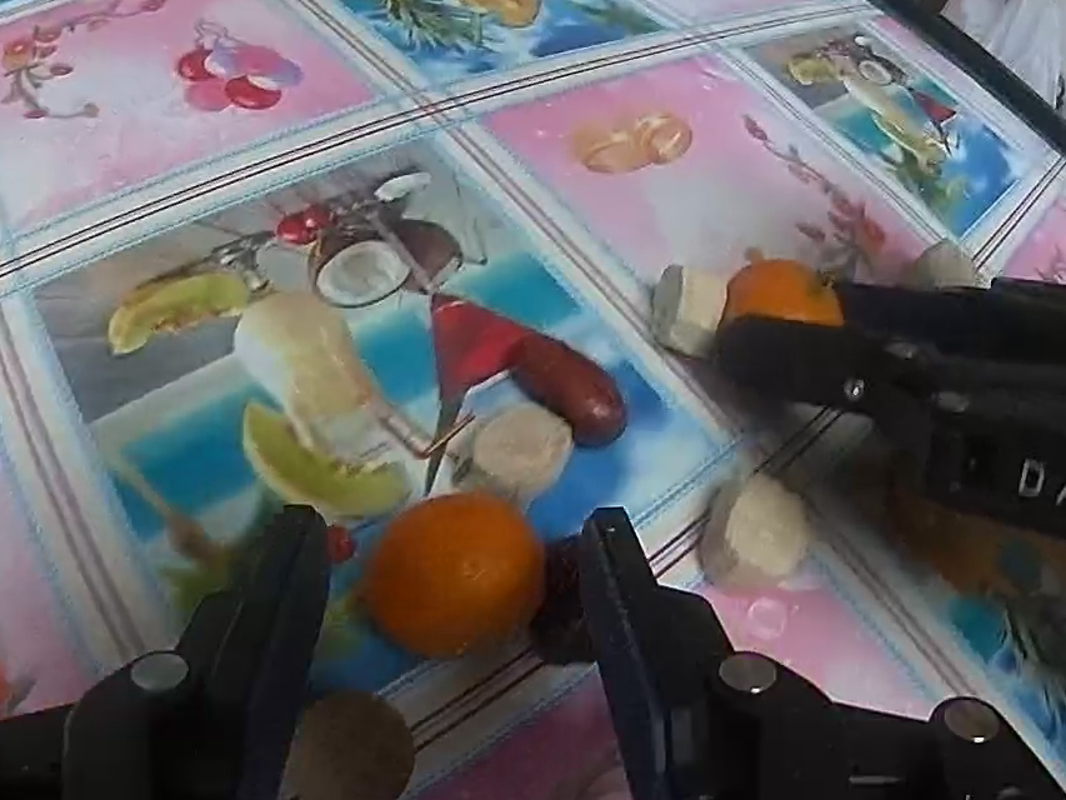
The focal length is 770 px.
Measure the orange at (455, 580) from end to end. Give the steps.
True size ~ 2.7 cm
Opposite edges: (422, 501), (481, 641)
Apparent size = sqrt((481 - 422)**2 + (641 - 501)**2) = 152 px
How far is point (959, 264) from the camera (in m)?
0.216
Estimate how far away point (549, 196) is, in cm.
22.5
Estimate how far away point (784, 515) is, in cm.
15.4
